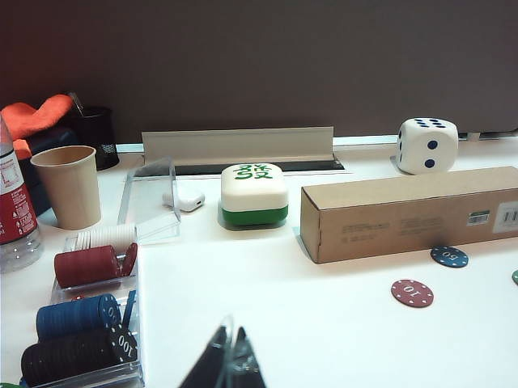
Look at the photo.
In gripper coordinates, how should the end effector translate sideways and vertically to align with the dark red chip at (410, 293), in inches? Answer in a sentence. In the end effector's frame, pointing the fingers straight at the dark red chip at (410, 293) calls for a shift of 5.8 in right and 7.0 in down.
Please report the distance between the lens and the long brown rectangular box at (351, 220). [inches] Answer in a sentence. The photo places the long brown rectangular box at a depth of 15.4 in.
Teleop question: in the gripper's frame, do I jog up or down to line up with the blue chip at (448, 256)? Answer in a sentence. To aim directly at the blue chip at (448, 256), the end effector must shift, in its own frame, down.
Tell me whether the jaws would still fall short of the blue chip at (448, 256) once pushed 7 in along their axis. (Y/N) Y
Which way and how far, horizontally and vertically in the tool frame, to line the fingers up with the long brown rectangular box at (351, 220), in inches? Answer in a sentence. To center the long brown rectangular box at (351, 220) on the tool axis, the gripper moves 3.9 in right and 5.3 in down.
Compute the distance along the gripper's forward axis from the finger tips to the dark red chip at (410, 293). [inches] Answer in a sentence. Moving straight along its axis, the tool tip reaches the level of the dark red chip at (410, 293) after 8.0 in.
